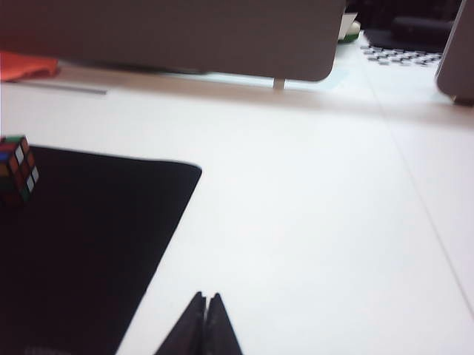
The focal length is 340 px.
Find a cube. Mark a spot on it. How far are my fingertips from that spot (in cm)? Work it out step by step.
Where the fingertips would meet: at (209, 307), depth ≈ 9.6 cm
Cube: at (16, 168), depth ≈ 34.5 cm
Forward = object depth - fingertip depth = 34.5 - 9.6 = 24.9 cm
Right of the fingertips ≈ -22.0 cm
Down from the fingertips ≈ -4.5 cm
Distance = sqrt(forward^2 + right^2 + down^2) = sqrt(24.9^2 + (-22.0)^2 + (-4.5)^2) = 33.5 cm
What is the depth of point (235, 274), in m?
0.301
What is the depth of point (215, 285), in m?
0.290
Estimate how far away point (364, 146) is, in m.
0.517
